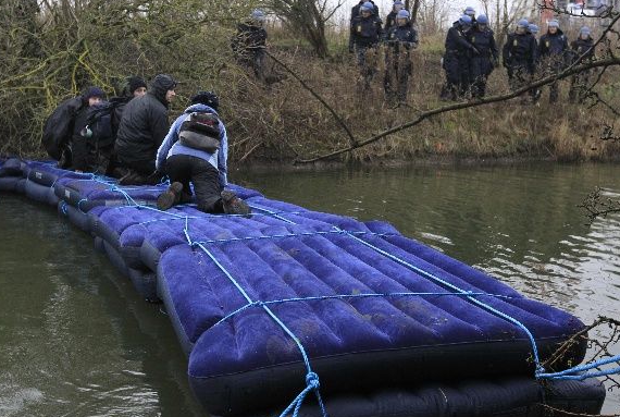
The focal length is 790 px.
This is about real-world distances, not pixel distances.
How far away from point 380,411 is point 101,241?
5079 millimetres

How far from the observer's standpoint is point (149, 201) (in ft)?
28.3

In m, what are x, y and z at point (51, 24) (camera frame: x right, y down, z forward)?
(-4.44, -3.16, 13.53)

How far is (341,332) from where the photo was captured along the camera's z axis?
4.21 metres

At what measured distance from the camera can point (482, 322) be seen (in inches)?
176

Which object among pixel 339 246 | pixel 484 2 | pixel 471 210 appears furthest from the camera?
pixel 484 2

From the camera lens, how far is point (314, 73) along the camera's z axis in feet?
64.2

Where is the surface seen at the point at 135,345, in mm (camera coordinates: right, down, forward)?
(-1281, 1005, 5787)

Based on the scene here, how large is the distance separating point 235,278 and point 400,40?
13937 millimetres

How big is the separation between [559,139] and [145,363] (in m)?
16.4

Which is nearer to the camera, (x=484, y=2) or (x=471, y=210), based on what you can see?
(x=471, y=210)

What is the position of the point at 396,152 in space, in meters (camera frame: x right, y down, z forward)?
(2.03, -1.30, 18.41)

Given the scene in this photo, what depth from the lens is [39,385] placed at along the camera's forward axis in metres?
4.97

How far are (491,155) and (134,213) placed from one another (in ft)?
43.7

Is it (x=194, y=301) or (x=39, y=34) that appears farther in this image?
(x=39, y=34)

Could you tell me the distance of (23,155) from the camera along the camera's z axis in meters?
14.1

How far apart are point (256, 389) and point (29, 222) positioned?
716 cm

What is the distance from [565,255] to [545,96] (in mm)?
12590

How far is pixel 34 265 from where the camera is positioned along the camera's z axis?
792 centimetres

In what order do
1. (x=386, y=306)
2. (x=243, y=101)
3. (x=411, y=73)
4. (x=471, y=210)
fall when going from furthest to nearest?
1. (x=411, y=73)
2. (x=243, y=101)
3. (x=471, y=210)
4. (x=386, y=306)

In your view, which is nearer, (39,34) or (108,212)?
(108,212)

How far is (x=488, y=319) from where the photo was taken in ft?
14.8

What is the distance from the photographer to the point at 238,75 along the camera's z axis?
1546cm
